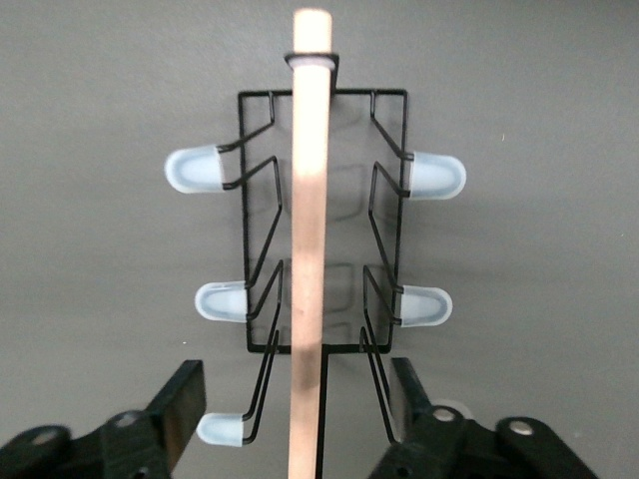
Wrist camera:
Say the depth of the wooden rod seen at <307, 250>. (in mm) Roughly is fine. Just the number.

154

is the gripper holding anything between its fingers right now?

it doesn't look like it's gripping anything

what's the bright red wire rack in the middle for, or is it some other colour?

the wire rack is black, not red

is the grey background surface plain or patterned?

mostly plain

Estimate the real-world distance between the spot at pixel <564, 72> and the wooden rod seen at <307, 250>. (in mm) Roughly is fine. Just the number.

280

